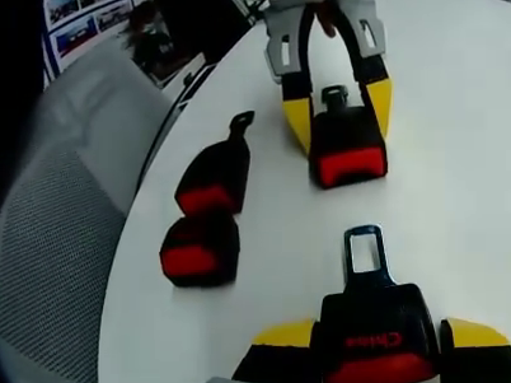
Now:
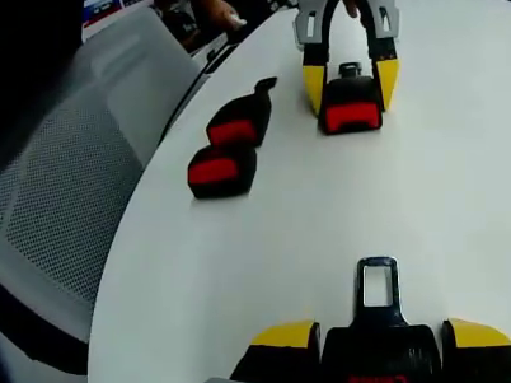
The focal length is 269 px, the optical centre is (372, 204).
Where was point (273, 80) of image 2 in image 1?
[251, 115]
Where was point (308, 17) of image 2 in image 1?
[281, 43]
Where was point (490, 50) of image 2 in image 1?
[487, 58]
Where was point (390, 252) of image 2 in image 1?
hidden
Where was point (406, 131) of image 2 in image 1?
[412, 182]
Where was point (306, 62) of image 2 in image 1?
[287, 97]
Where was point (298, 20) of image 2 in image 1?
[270, 49]
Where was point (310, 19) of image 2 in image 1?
[284, 45]
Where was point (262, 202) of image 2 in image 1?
[252, 293]
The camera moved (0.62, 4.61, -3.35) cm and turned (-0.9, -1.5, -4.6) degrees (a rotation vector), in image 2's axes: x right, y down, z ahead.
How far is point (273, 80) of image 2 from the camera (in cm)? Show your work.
In image 1: (251, 115)
Lens distortion: too large to triangulate
Depth by eye ≈ 30.8 cm
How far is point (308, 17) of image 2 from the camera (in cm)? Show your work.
In image 1: (281, 43)
Lens distortion: too large to triangulate
Depth by eye ≈ 19.8 cm
